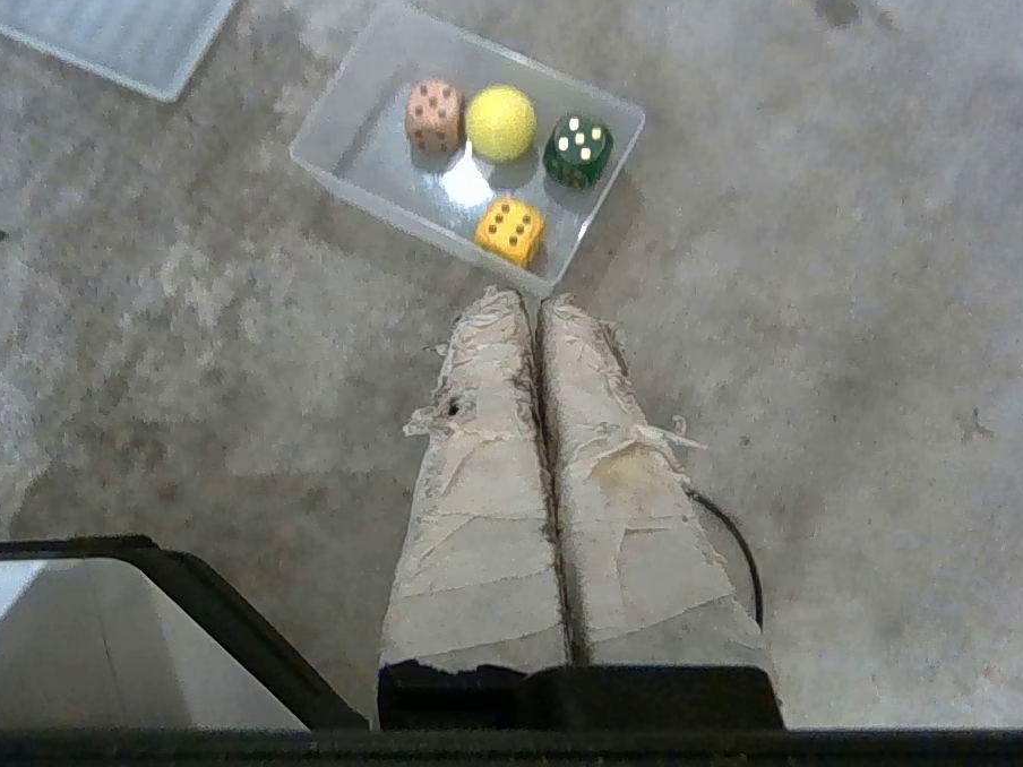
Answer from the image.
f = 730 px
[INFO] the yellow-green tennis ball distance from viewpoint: 65 cm
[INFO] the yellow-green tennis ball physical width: 6 cm
